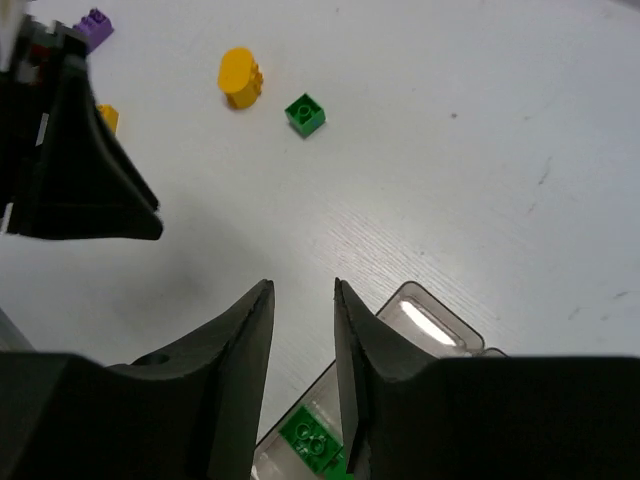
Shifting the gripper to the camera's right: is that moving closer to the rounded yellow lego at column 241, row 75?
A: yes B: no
B
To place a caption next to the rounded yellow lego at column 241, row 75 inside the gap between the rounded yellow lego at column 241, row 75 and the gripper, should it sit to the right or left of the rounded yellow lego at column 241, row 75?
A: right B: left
A
